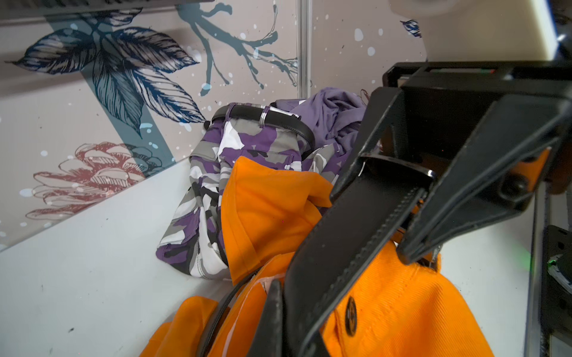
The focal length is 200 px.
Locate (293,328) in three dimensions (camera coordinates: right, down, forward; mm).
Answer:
(3, 45, 62)

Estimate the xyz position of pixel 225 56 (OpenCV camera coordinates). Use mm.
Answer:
(-178, -333, 605)

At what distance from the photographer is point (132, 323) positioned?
0.941 feet

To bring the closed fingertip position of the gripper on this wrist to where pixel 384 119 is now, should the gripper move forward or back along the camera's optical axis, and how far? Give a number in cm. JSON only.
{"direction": "forward", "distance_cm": 3.0}

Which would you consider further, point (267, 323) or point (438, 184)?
point (438, 184)

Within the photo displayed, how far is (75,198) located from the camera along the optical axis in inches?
18.62

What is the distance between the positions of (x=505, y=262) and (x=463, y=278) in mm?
79

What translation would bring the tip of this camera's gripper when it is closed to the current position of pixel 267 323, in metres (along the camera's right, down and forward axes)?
(-0.006, -0.003, -0.027)

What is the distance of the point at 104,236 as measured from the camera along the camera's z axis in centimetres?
40.1

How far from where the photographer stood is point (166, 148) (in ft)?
1.900

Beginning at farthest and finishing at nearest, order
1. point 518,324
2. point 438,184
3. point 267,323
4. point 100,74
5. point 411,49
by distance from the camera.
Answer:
1. point 411,49
2. point 100,74
3. point 518,324
4. point 438,184
5. point 267,323

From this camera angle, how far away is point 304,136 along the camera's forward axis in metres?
0.460

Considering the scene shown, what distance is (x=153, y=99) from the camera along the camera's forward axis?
51.7cm

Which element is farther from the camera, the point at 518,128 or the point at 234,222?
the point at 234,222

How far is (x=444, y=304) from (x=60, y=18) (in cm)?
65.4

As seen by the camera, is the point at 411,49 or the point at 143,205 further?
the point at 411,49

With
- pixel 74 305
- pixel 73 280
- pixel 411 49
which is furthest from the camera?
pixel 411 49

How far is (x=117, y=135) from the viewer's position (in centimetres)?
49.0

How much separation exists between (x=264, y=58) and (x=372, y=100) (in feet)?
2.191

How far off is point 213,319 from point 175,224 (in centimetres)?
23.1

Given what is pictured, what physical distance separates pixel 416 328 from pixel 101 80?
63.4cm

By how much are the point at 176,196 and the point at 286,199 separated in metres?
0.300

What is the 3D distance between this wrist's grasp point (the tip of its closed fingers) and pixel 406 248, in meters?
0.058

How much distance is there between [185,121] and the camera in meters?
0.592

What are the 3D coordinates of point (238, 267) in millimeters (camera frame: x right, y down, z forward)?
(-65, 122, 282)

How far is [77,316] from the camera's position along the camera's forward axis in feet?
0.974

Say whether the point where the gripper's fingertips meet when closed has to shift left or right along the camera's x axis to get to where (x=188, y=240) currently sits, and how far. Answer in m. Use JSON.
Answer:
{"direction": "left", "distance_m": 0.167}
